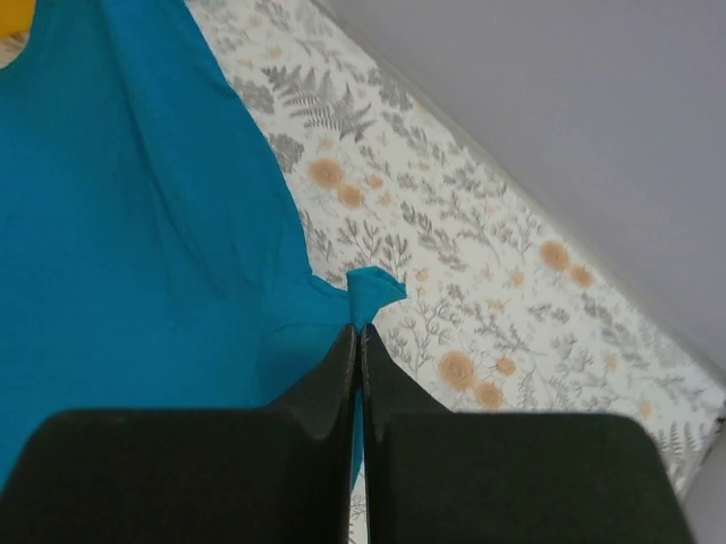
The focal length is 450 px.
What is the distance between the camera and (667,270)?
20.35 inches

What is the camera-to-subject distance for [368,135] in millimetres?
550

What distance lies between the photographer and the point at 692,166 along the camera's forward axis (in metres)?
0.435

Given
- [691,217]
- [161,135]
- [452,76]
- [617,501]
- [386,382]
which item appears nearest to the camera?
[617,501]

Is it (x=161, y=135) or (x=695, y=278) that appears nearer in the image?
(x=161, y=135)

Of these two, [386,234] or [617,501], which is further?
[386,234]

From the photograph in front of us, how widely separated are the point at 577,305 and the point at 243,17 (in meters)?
0.560

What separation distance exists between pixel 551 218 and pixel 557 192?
0.109ft

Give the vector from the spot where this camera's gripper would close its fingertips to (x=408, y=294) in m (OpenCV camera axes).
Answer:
(0.050, -0.001, 0.325)

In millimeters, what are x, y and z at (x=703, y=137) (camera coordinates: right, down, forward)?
(320, -131, 414)

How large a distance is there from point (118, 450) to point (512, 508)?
0.028 m

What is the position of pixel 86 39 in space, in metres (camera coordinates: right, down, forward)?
(-0.233, -0.201, 0.372)

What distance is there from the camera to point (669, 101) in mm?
416

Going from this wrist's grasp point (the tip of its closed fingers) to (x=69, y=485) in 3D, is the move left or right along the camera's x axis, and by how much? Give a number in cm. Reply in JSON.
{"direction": "left", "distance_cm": 1.9}

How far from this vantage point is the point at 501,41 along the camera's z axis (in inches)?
19.62

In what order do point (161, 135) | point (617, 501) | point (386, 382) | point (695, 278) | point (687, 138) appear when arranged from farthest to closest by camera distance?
point (695, 278), point (687, 138), point (161, 135), point (386, 382), point (617, 501)

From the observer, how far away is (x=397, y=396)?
0.086 m

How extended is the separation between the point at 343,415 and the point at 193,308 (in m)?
0.321

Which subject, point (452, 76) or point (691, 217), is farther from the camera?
point (452, 76)

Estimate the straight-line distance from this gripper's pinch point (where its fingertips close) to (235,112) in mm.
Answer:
285

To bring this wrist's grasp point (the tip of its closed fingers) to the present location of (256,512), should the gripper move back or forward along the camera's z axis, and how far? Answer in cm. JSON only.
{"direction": "back", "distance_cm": 11.9}

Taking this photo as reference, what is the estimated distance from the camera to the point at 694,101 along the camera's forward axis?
402 mm

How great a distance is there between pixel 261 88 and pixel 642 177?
17.62 inches

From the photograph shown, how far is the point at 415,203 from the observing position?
524mm

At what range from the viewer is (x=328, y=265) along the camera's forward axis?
465mm

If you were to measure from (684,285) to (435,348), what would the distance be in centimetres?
31.3

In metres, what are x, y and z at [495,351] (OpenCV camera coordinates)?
(0.138, 0.079, 0.468)
